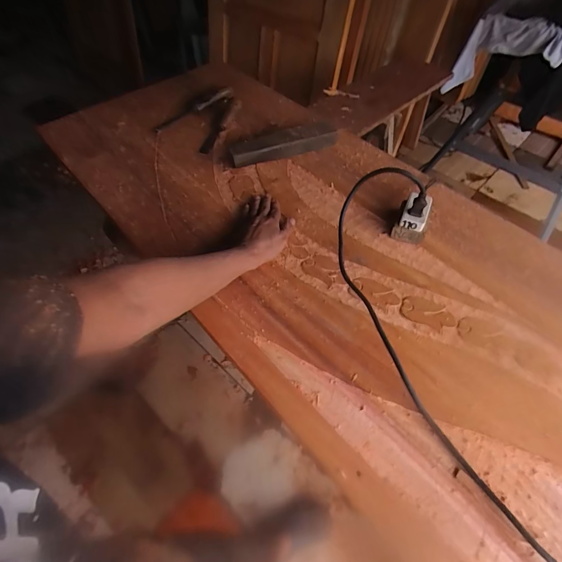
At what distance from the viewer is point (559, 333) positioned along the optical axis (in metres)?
0.539

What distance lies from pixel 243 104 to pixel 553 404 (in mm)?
887

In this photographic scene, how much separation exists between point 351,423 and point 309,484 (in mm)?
896

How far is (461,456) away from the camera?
448 mm

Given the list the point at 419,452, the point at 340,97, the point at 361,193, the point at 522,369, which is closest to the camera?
the point at 419,452

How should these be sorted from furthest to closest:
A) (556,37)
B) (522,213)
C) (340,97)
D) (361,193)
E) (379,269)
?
(522,213), (556,37), (340,97), (361,193), (379,269)

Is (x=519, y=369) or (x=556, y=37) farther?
(x=556, y=37)

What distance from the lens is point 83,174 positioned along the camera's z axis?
75.8cm

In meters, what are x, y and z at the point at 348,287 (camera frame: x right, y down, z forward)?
(0.119, 0.012, 0.599)

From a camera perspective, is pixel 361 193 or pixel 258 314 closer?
pixel 258 314

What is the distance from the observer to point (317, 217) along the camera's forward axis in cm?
69.9

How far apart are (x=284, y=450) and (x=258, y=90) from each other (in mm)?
1202

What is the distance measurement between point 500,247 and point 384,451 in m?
0.435

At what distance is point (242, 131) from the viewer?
2.886 ft

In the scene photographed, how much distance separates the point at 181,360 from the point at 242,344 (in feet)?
3.356

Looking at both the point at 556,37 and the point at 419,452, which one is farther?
the point at 556,37

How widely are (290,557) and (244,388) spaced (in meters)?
0.568

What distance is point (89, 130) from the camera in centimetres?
83.0

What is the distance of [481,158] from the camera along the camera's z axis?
223.5 centimetres

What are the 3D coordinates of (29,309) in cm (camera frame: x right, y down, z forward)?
(-19.0, 2.1, 25.8)

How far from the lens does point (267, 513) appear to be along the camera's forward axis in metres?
1.180

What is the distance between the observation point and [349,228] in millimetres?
681

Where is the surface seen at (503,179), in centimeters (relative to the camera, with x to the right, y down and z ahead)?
(136.8, -62.4, 210.0)
